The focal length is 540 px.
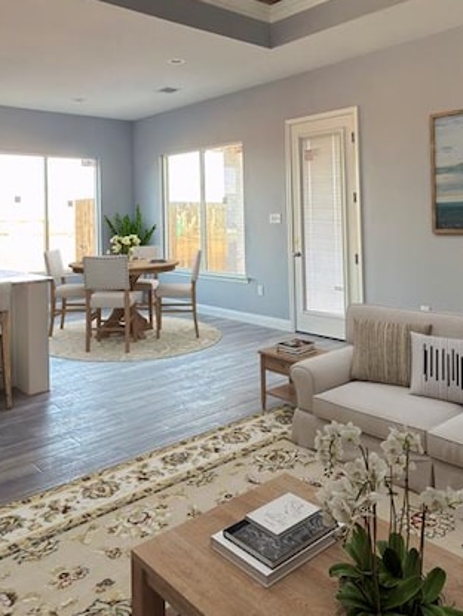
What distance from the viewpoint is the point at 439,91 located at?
185 inches

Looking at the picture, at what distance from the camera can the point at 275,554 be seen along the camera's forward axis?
1.76 metres

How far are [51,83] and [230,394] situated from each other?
12.8ft

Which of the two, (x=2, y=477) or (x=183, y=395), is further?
(x=183, y=395)

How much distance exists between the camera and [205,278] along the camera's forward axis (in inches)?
291

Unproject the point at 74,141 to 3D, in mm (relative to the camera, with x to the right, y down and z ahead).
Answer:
(-2288, -2434, 7352)

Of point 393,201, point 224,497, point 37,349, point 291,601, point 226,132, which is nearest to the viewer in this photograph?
point 291,601

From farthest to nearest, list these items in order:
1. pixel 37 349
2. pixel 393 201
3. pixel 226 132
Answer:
pixel 226 132
pixel 393 201
pixel 37 349

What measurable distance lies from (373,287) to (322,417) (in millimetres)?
2588

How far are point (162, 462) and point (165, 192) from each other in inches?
208

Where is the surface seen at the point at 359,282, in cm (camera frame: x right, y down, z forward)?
(124, -31, 563)

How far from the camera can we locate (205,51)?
4673mm

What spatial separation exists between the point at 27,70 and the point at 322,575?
5.05 metres

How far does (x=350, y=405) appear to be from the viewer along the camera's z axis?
3.09 meters

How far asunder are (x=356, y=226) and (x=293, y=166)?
1.04m

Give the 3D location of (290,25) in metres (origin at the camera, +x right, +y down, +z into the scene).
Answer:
(0.53, -2.55, 4.58)

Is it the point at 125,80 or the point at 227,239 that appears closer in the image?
the point at 125,80

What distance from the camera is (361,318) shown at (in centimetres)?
348

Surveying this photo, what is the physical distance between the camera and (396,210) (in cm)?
520

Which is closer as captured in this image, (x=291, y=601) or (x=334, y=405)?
(x=291, y=601)

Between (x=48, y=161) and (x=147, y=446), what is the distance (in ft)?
17.1

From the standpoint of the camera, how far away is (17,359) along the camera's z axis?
4229 millimetres

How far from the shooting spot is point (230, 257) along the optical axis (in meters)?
7.11
